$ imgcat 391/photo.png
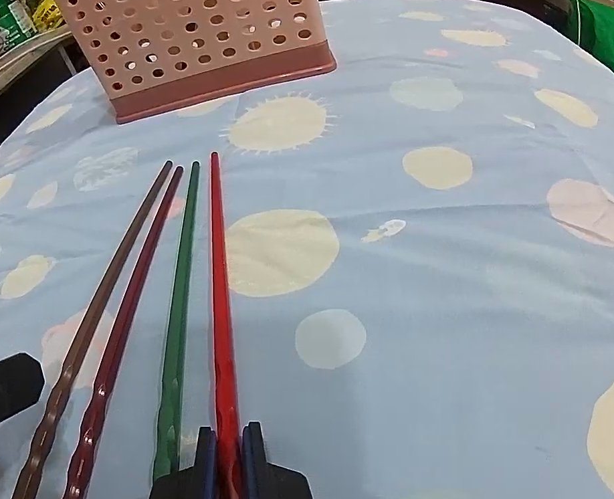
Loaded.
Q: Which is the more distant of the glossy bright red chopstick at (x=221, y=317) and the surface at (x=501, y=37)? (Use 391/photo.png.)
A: The surface at (x=501, y=37)
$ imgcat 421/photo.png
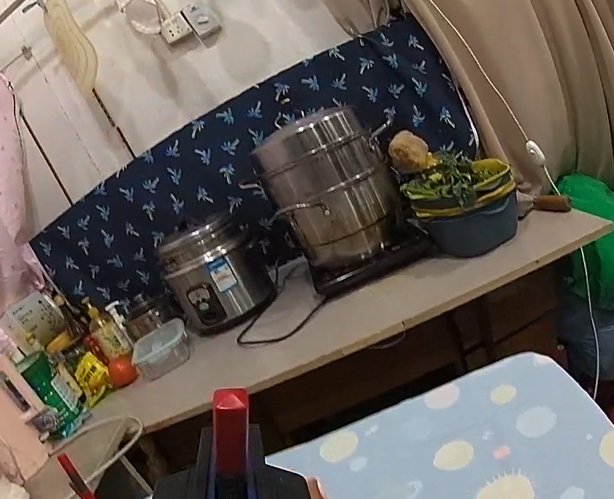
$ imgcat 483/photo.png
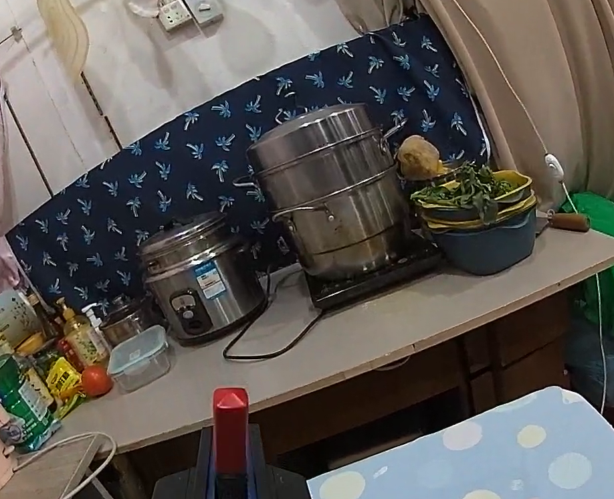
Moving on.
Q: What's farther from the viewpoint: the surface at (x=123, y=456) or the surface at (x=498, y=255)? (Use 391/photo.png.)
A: The surface at (x=498, y=255)
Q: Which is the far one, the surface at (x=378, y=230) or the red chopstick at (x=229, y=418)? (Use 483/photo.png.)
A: The surface at (x=378, y=230)
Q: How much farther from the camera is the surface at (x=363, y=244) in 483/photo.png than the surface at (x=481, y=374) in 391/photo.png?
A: 680 mm
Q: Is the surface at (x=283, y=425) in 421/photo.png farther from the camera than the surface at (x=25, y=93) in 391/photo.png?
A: Yes
